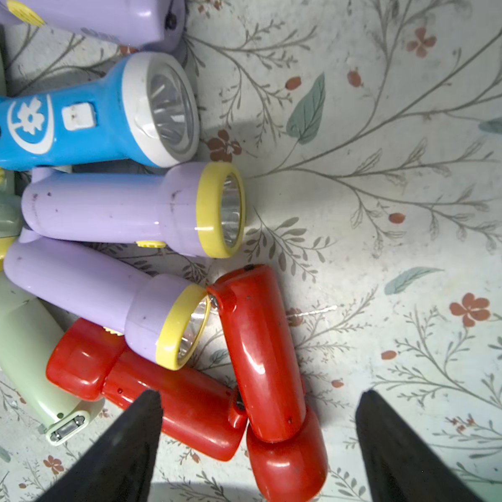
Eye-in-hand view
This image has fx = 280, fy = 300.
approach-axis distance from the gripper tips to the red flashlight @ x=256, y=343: 1.9 in.
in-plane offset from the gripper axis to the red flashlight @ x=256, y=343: Left by 0.2 in; down by 0.8 in.
